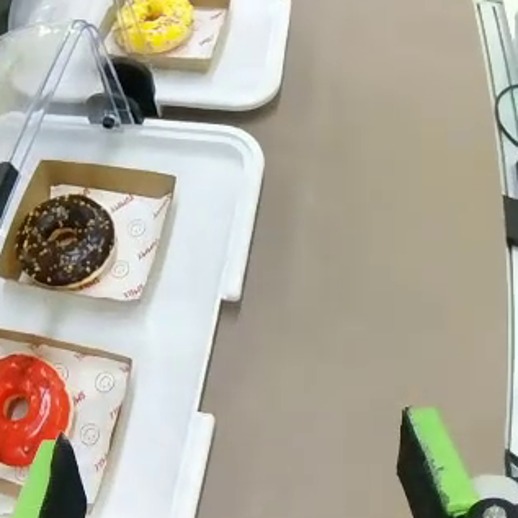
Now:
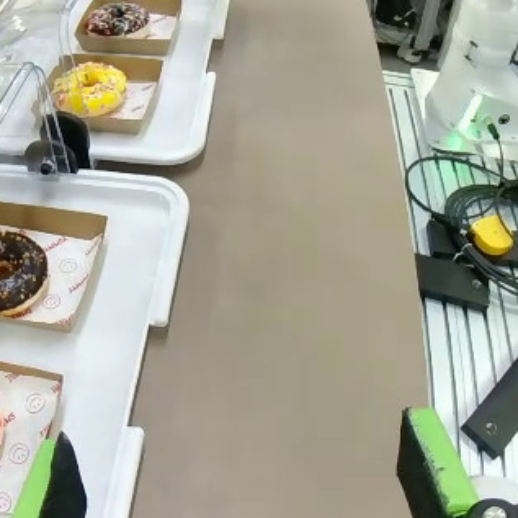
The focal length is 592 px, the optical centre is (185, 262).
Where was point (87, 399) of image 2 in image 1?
[157, 377]
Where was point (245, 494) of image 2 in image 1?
[315, 479]
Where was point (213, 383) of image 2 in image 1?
[287, 359]
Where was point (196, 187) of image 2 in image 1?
[271, 132]
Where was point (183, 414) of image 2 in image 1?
[256, 393]
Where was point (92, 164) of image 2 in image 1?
[158, 111]
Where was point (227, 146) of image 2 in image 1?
[305, 82]
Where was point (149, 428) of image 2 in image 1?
[221, 412]
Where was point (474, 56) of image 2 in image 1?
out of view
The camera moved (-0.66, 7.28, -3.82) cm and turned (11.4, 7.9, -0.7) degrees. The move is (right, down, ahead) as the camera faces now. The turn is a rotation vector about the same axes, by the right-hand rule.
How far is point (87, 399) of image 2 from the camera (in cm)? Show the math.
In image 1: (157, 377)
Lens distortion: small
Without the rotation = (157, 377) rotated by (-11.4, -7.9, 0.7) degrees = (67, 508)
Disparity in y = 508 - 399 = 109 px
Pixels from centre = 508 - 262 = 246 px
Depth = (focal length * move down - pixels from centre * move ahead) / disparity = (592 * 7.28 - 246 * (-3.82)) / 109 = (4309.76 - (-939.72)) / 109 = 5249.48 / 109 = 48.2 cm
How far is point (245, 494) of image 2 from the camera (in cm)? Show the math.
In image 1: (315, 479)
Lens distortion: too large to triangulate
Estimated depth ≈ 44.6 cm
